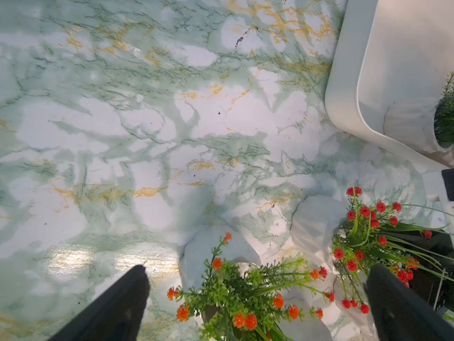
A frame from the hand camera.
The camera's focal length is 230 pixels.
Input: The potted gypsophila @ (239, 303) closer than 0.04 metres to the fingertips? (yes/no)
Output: No.
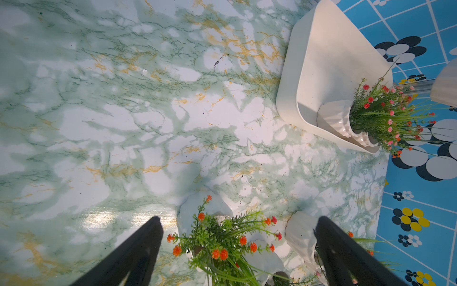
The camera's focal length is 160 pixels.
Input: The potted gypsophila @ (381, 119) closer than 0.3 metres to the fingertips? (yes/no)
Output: No.
